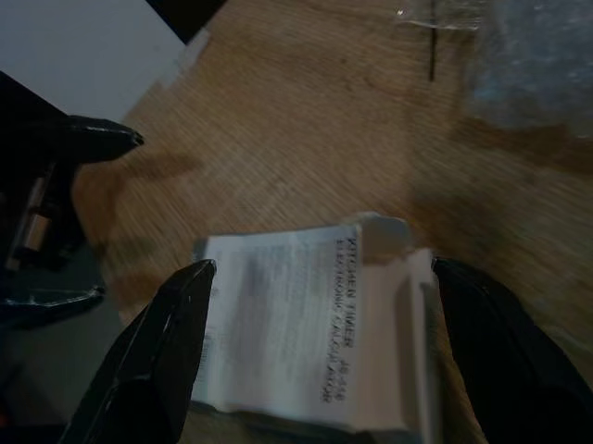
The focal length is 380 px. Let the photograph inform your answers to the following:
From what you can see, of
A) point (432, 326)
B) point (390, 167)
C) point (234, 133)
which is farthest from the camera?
point (234, 133)

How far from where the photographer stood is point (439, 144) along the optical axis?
155 mm

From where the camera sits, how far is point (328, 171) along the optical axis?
0.179 metres

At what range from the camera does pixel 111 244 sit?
0.783ft

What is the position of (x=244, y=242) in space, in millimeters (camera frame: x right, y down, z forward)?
(-22, 11, 159)

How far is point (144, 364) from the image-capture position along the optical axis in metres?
0.067

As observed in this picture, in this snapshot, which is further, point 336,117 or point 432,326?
point 336,117

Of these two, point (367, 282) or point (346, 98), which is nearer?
point (367, 282)

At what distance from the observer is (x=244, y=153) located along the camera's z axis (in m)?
0.218

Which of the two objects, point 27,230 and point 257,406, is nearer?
point 257,406

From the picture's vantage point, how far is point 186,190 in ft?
0.745

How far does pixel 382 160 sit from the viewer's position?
166mm

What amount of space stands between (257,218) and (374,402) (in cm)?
10.4

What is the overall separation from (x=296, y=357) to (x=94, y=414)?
73 mm

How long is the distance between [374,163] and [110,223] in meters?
0.182

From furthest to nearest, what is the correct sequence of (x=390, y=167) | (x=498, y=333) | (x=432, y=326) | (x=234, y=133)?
(x=234, y=133)
(x=390, y=167)
(x=432, y=326)
(x=498, y=333)

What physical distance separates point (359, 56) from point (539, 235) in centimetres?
13.6

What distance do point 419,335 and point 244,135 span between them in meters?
0.159

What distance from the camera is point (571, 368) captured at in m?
0.066

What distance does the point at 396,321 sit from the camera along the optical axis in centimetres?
11.4

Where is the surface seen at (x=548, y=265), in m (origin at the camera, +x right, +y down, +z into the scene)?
(0.079, 0.015, 0.116)

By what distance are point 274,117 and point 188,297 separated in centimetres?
15.3

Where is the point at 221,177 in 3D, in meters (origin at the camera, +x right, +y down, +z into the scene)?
(-0.042, -0.023, 0.217)
